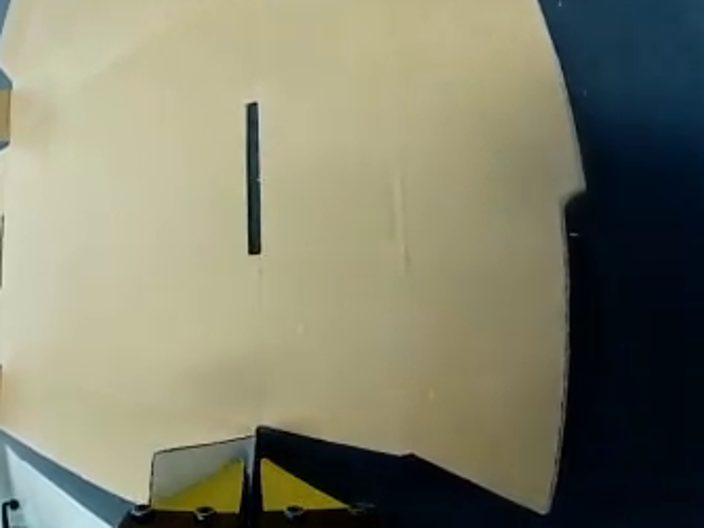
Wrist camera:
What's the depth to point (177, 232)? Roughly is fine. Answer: 125 mm.
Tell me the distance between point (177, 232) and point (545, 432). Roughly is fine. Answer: 111 mm.
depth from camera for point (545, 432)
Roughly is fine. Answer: 81 mm.
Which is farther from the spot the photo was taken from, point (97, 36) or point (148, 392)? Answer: Point (97, 36).
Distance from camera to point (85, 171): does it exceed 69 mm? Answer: Yes.
